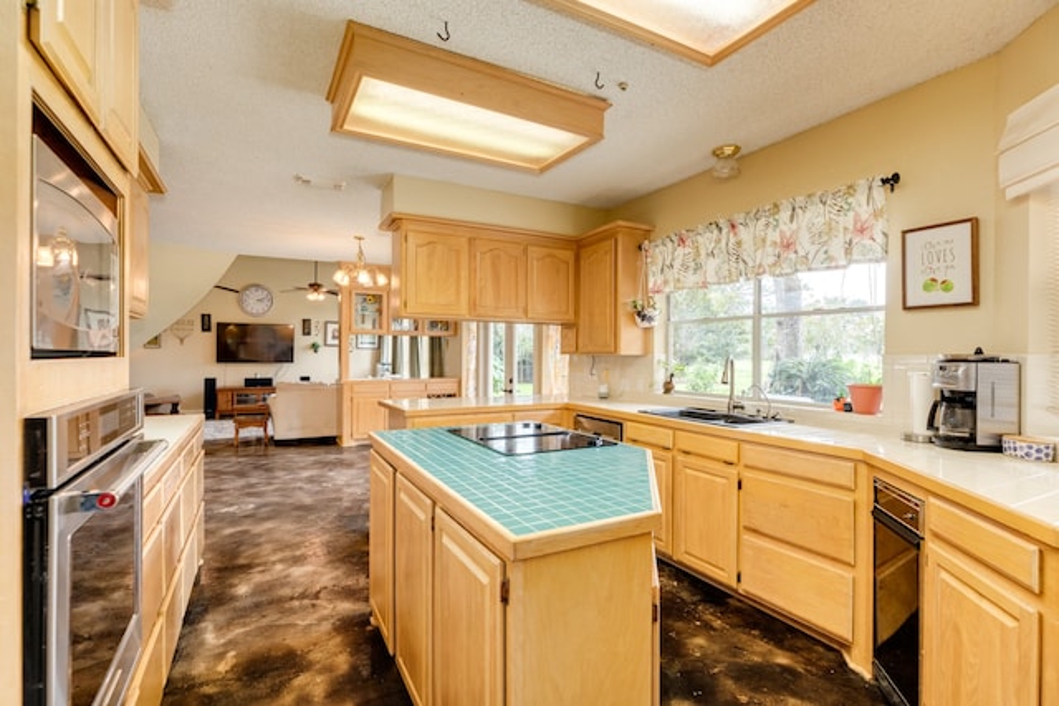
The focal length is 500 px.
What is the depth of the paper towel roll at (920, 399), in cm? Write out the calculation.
Edge pixels: (920, 370), (922, 436)
Actual span ~ 27.9 cm
Span in pixels = sqrt((922 - 920)**2 + (436 - 370)**2) = 66 px
Distance = focal length * actual span / span in pixels = 500 * 27.9 / 66 = 211.4 cm
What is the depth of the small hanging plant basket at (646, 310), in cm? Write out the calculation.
Edge pixels: (647, 296), (647, 328)
Actual span ~ 24.3 cm
Span in pixels = 328 - 296 = 32 px
Distance = focal length * actual span / span in pixels = 500 * 24.3 / 32 = 379.7 cm
